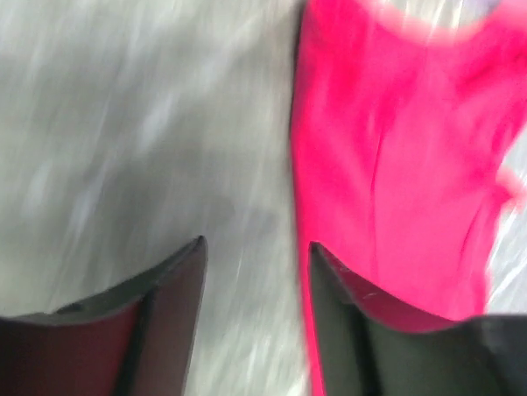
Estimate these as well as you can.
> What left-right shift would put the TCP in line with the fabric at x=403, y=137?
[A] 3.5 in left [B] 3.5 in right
B
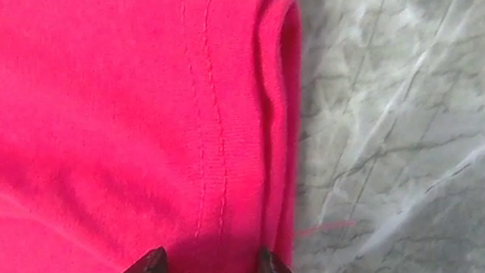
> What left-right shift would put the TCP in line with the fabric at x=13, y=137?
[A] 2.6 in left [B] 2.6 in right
A
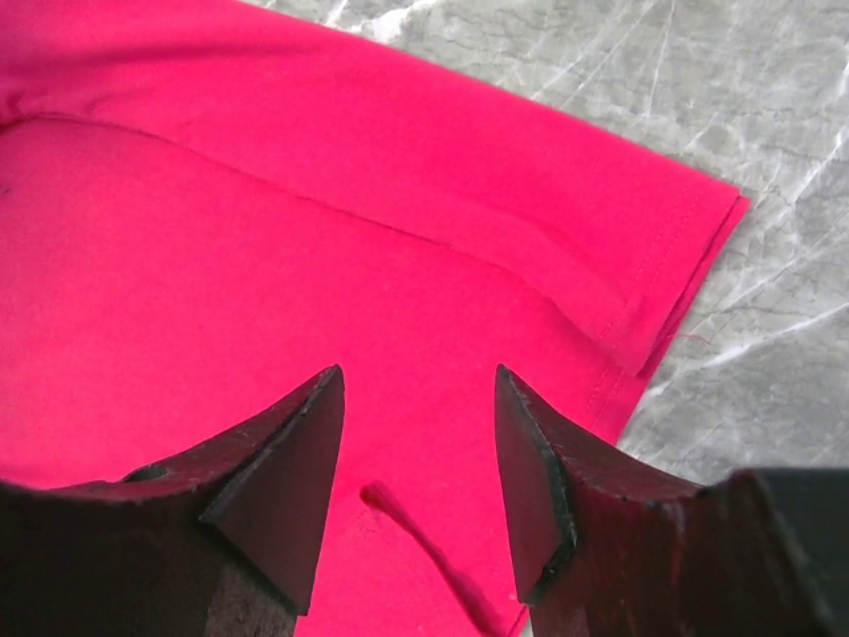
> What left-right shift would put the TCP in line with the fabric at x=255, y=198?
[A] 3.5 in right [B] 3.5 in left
B
